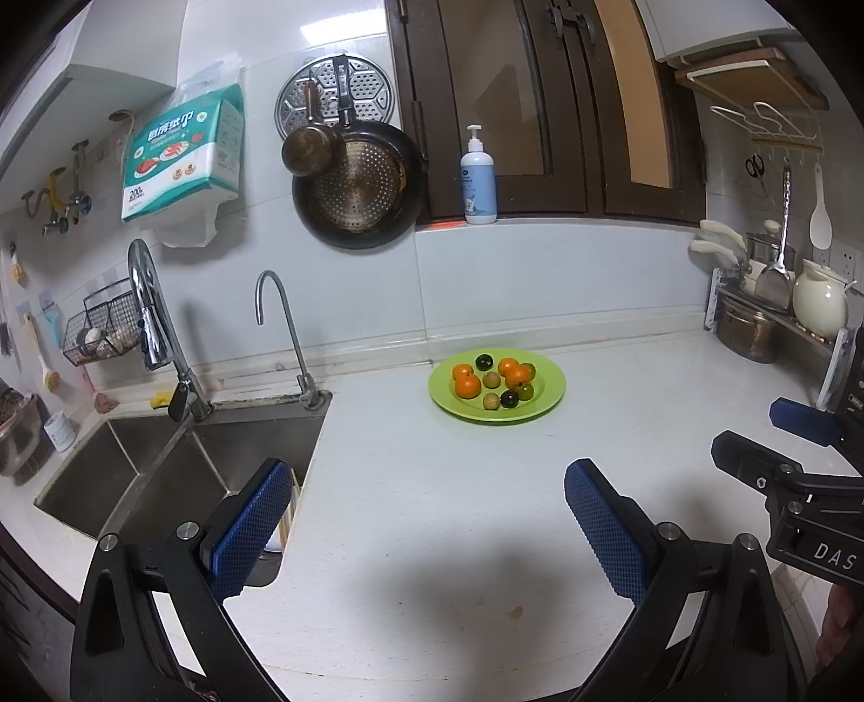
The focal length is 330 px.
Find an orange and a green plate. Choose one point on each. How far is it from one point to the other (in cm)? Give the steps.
Orange: pixel (469, 386), depth ≈ 49.4 cm
Green plate: pixel (550, 381), depth ≈ 50.0 cm
Difference across the image ≈ 13.1 cm
Depth difference = 50.0 − 49.4 = 0.6 cm
Total distance = √(difference across the image² + depth difference²) = √(13.1² + 0.6²) = 13.1 cm
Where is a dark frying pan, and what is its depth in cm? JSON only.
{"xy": [364, 203], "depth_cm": 46.9}
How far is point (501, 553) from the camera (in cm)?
27.2
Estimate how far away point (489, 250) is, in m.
0.556
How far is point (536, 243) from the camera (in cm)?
55.1
